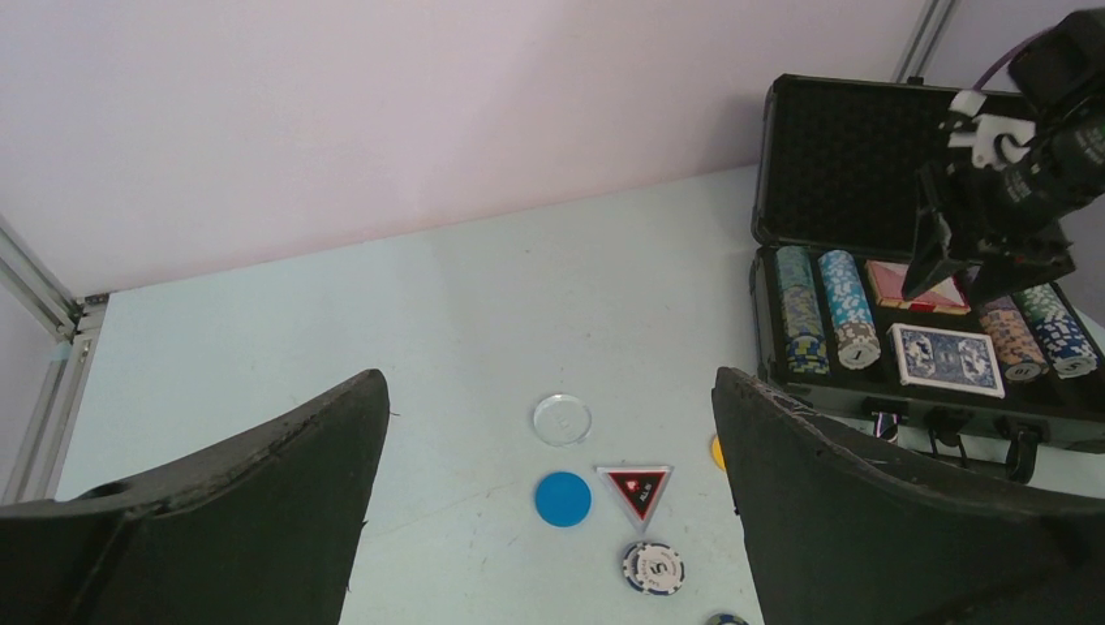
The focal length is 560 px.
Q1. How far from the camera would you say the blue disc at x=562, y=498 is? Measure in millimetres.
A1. 499 millimetres

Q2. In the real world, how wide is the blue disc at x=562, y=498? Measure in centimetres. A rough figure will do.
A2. 5 centimetres

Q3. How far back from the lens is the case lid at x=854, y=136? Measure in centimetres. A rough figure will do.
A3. 66 centimetres

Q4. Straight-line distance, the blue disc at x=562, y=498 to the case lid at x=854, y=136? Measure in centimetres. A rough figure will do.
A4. 54 centimetres

